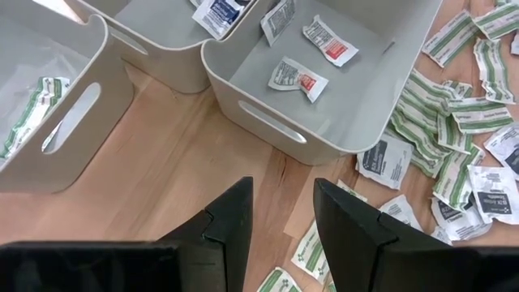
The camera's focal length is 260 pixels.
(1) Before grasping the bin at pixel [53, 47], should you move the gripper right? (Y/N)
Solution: N.
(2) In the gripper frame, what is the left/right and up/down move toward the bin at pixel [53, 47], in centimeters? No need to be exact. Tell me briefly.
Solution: The gripper should go 21 centimeters left and 6 centimeters up.
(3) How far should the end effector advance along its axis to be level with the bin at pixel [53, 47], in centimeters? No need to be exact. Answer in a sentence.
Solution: The approach depth from the fingertips to the bin at pixel [53, 47] is about 17 centimeters.
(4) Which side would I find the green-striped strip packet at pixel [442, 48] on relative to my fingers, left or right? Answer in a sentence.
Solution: For alignment with the green-striped strip packet at pixel [442, 48], the direction of travel is right.
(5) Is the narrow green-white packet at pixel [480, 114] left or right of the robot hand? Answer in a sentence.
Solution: Aligning the TCP with the narrow green-white packet at pixel [480, 114] requires a shift to the right.
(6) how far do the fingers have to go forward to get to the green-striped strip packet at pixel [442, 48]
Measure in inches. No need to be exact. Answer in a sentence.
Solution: Counting only the direction the gripper points, the green-striped strip packet at pixel [442, 48] is ahead of the jaw tips by 9 inches.
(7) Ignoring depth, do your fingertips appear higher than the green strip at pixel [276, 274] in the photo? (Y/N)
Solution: Y.
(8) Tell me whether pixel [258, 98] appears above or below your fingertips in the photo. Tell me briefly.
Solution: Pixel [258, 98] appears above the fingertips in the photo.
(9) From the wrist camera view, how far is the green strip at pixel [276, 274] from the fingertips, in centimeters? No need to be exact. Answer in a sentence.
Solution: The separation between the fingertips and the green strip at pixel [276, 274] measures 14 centimeters.
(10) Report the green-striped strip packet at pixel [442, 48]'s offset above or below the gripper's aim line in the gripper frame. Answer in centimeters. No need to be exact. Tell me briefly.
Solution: It's 6 centimeters up in the gripper's frame.
